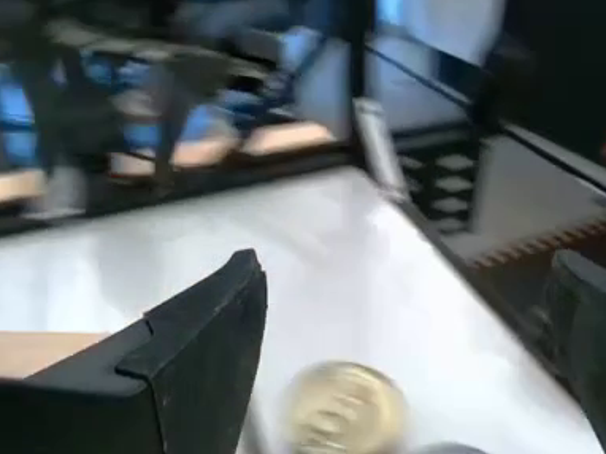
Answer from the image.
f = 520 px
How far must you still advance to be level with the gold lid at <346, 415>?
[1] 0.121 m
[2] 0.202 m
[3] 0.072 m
2
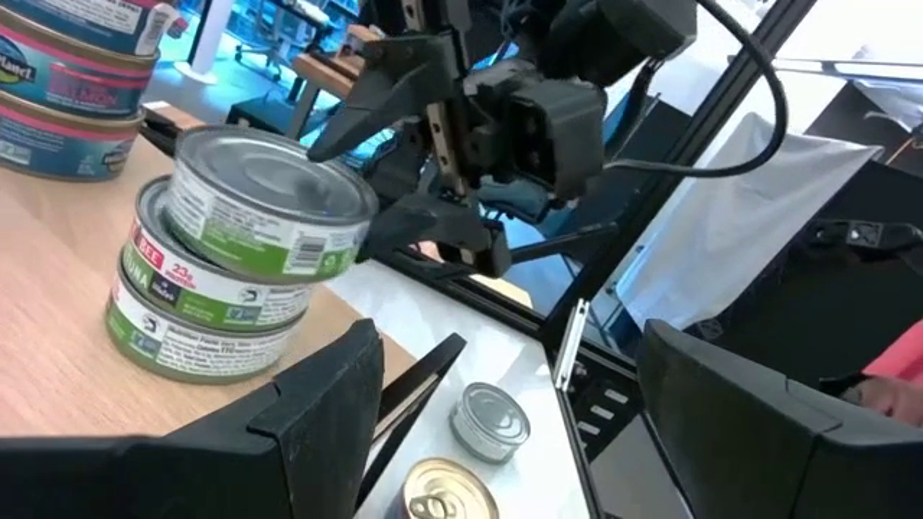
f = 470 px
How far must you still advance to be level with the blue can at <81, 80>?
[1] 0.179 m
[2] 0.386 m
1
